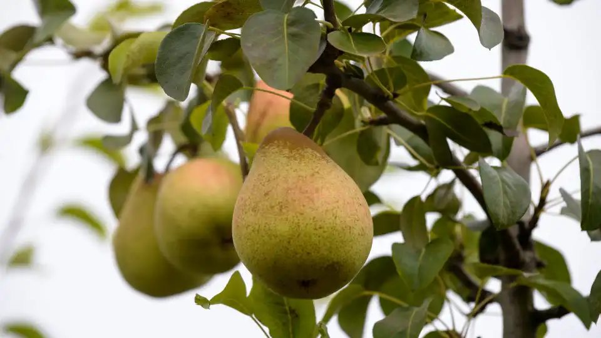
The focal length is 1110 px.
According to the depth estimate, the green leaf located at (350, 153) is 72.2 cm from the camera.
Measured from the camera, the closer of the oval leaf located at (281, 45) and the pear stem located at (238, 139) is the oval leaf.
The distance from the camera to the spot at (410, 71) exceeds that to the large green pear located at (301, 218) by 11.9 cm.
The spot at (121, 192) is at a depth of 93.4 cm.
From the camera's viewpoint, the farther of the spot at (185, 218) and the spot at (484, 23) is the spot at (185, 218).
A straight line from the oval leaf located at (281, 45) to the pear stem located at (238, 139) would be 18.4 cm long.
